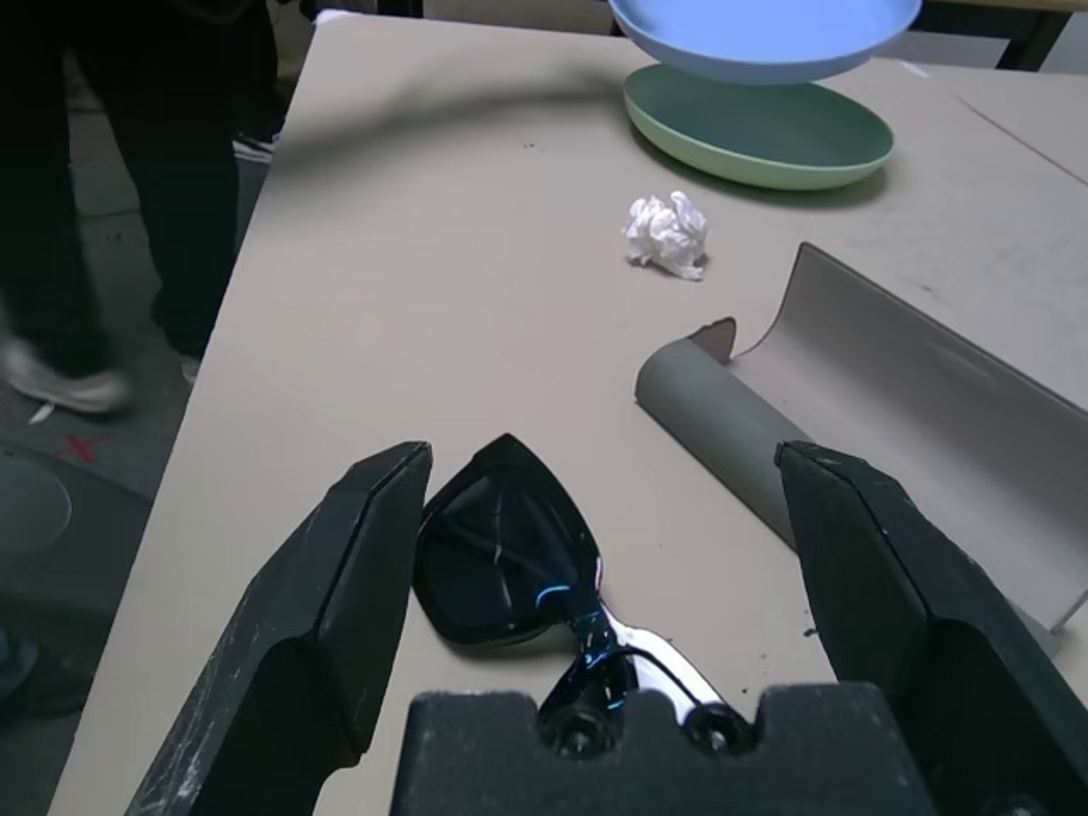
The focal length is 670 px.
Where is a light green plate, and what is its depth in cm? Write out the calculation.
Pixel: (779, 136)
Edges: (631, 116), (891, 148)
Span in the image = √((891 − 631)² + (148 − 116)²) = 262 px
Physical span ≈ 17.4 cm
Depth = focal length × physical span ÷ span in the image = 670 × 17.4 ÷ 262 = 44.5 cm
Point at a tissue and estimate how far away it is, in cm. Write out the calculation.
Pixel: (667, 237)
Edges: (626, 228), (705, 238)
Span in the image = √((705 − 626)² + (238 − 228)²) = 80 px
Physical span ≈ 4.0 cm
Depth = focal length × physical span ÷ span in the image = 670 × 4.0 ÷ 80 = 33.5 cm
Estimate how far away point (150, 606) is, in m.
0.18
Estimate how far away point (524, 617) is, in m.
0.18
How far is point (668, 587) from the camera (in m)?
0.20
